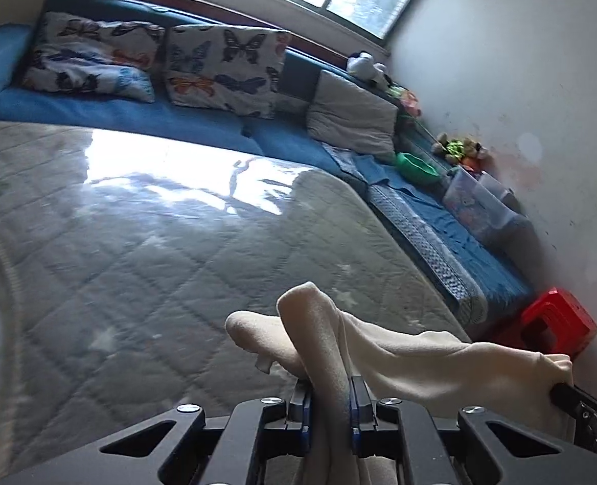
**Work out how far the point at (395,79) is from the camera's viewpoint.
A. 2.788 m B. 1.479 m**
A.

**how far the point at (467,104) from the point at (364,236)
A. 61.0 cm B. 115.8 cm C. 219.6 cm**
C.

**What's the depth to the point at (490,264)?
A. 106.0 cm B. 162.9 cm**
B.

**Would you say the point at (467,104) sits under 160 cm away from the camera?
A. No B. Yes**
A.

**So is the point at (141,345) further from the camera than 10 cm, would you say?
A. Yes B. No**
A.

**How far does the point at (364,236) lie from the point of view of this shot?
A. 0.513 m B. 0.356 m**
A.

